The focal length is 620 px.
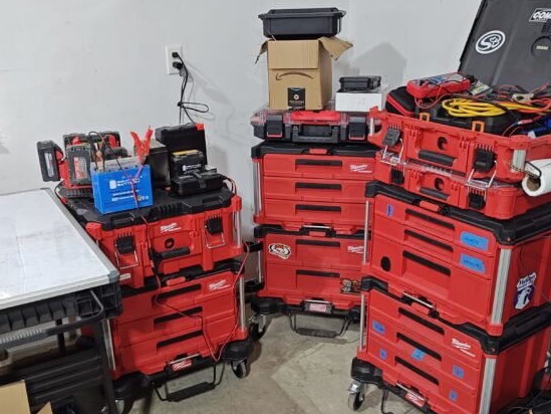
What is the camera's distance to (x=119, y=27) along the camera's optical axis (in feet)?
8.68

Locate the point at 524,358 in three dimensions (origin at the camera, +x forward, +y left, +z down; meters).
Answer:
(2.10, -0.86, 0.52)

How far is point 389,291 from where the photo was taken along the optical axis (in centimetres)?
222

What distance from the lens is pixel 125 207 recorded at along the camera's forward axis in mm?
2177

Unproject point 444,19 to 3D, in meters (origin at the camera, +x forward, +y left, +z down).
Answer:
(2.79, -0.75, -0.83)

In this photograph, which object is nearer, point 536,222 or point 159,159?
point 536,222

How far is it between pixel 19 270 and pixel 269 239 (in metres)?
1.22

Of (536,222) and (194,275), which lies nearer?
(536,222)

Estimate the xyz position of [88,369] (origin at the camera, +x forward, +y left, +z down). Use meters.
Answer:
(1.87, 0.57, 0.50)

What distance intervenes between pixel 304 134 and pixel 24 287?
1.34m

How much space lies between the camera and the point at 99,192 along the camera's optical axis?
2.12 m

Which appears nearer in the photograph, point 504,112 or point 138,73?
point 504,112

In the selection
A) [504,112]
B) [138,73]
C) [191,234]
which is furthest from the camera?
[138,73]

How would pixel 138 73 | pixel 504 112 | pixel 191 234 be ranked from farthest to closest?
pixel 138 73 → pixel 191 234 → pixel 504 112

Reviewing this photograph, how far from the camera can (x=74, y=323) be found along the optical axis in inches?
65.8

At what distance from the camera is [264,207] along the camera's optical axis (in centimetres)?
272

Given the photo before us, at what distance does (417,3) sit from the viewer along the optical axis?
2908 millimetres

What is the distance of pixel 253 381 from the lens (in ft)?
8.41

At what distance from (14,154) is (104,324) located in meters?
0.89

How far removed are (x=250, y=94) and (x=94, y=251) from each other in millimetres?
1420

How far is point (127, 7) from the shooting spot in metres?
2.65

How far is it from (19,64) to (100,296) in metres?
1.20

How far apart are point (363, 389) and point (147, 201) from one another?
110 centimetres
